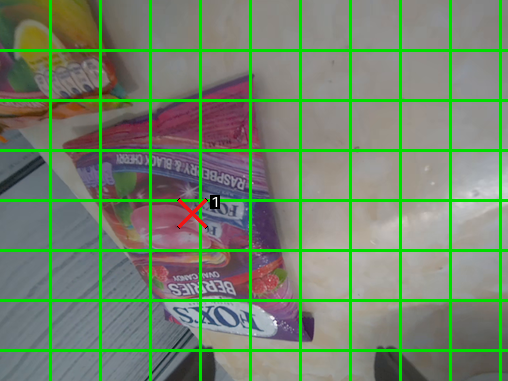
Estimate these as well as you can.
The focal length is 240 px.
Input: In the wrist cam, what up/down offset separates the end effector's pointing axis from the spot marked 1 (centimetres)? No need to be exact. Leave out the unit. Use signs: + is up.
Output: 3
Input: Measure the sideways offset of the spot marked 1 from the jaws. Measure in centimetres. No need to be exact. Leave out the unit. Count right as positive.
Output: -5
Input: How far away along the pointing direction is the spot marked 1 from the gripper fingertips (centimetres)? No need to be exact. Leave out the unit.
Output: 5
